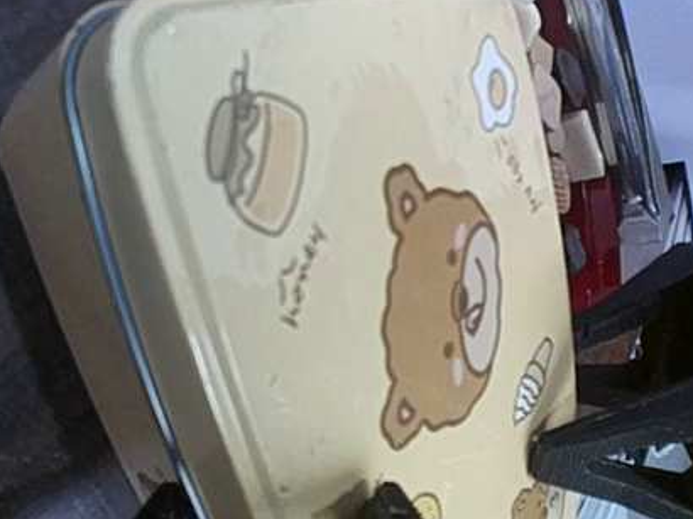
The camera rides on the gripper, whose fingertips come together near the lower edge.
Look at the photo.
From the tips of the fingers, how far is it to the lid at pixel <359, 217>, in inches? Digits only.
2.1

